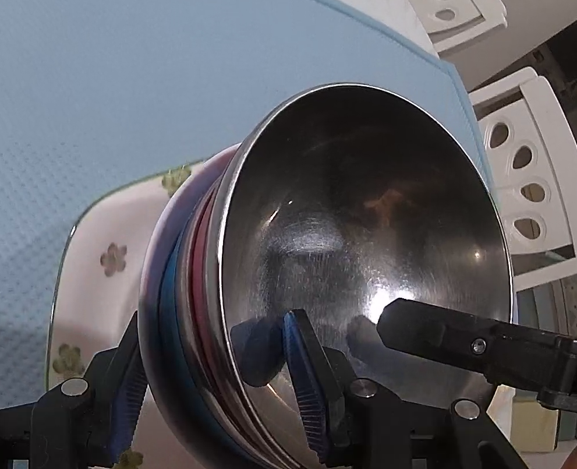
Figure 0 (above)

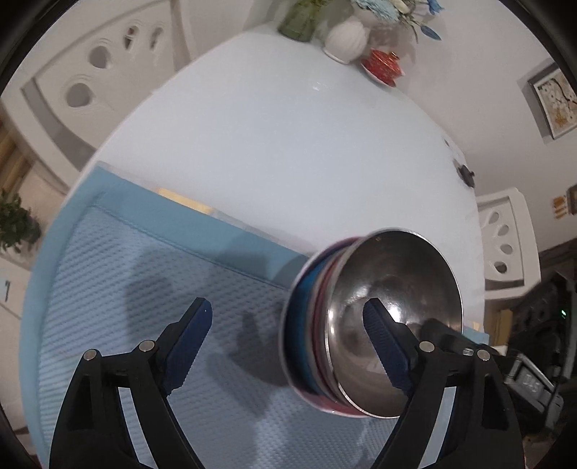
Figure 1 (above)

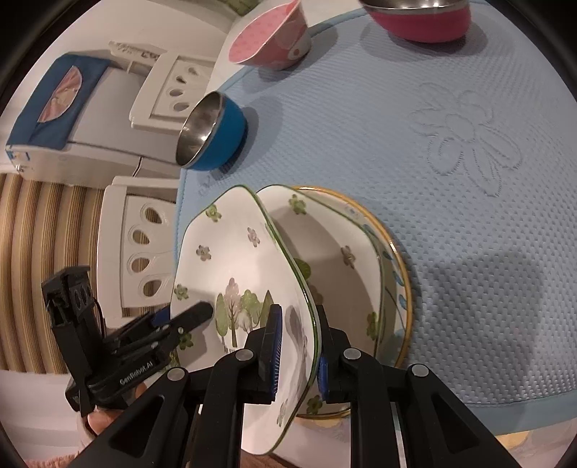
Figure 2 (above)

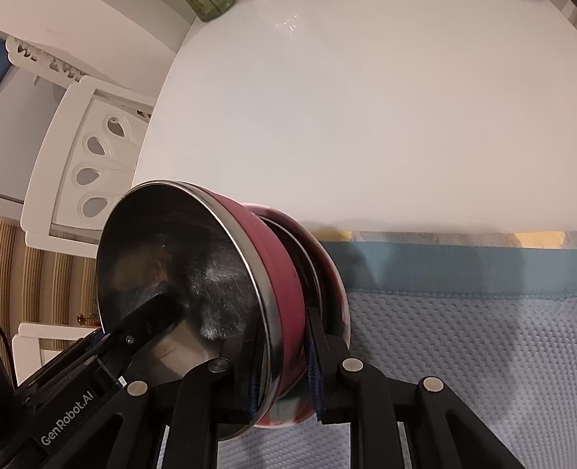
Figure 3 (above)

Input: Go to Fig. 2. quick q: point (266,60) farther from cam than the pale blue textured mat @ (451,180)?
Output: yes
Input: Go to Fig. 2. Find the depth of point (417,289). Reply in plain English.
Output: The distance between the lens and point (417,289) is 12.9 cm.
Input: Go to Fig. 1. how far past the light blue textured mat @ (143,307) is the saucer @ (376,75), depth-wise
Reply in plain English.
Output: The distance from the camera to the saucer @ (376,75) exceeds that to the light blue textured mat @ (143,307) by 24.3 cm.
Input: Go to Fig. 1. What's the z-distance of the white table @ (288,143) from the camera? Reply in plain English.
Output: Along the camera's viewing axis, the white table @ (288,143) is 24.5 cm out.
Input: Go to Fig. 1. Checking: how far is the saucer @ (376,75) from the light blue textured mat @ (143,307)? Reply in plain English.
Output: distance from the saucer @ (376,75) to the light blue textured mat @ (143,307) is roughly 60.6 cm
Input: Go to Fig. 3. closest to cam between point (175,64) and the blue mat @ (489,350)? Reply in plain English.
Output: Between point (175,64) and the blue mat @ (489,350), the one closer to the camera is the blue mat @ (489,350).
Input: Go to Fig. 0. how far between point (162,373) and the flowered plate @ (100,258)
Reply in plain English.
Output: A string stretched from point (162,373) to the flowered plate @ (100,258) would measure 6.3 cm.
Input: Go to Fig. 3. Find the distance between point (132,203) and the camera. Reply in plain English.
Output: The range from the camera to point (132,203) is 12.0 cm.
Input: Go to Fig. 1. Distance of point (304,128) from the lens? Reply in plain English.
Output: The picture puts point (304,128) at a depth of 26.4 cm.
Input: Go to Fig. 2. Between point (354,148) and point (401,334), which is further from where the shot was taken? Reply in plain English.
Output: Ranking point (401,334) and point (354,148) by depth, the farther comes out as point (354,148).
